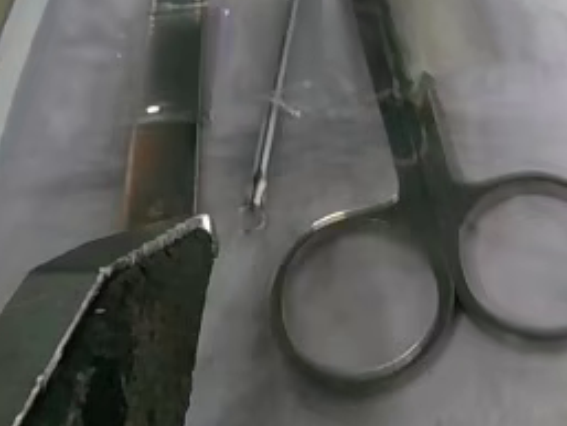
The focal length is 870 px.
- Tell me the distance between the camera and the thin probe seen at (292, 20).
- The depth is 14.2 centimeters.
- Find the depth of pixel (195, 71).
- The camera is 13.7 centimeters from pixel (195, 71).
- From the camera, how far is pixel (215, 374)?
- That's 10.0 centimeters.
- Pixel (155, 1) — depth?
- Depth: 15.2 centimeters.
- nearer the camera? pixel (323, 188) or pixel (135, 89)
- Pixel (323, 188) sits closer.
